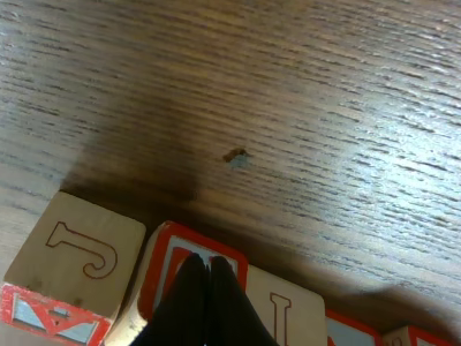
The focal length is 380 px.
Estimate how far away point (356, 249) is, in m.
0.105
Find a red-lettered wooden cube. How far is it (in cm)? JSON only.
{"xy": [175, 241], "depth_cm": 10.5}
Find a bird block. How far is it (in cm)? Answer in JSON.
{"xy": [67, 276], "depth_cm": 9.6}
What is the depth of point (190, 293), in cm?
7.1
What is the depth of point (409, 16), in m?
0.064
